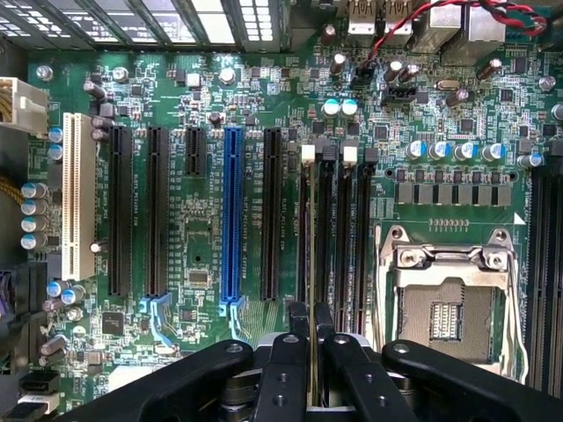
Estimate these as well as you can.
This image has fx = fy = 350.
Depth of pixel (308, 19) from the viewer?
=> I'd say 6.9 inches.
How far back from the lens is the ram near (310, 238)?
=> Depth: 7.2 inches.
What's the depth of pixel (369, 69) in this frame?
=> I'd say 6.6 inches.
Say the depth of pixel (23, 331).
=> Roughly 6.8 inches.
Guess how far pixel (168, 127) is from the lens.
=> Somewhere near 7.4 inches.
Along the viewing direction, how far away is pixel (282, 167)?
=> Roughly 7.3 inches from the viewpoint.
Tell me the distance between pixel (369, 69) and the ram near (310, 238).
=> Roughly 3.5 inches in a straight line.
What's the distance from my viewpoint to pixel (332, 58)?
=> It's 7.3 inches away.
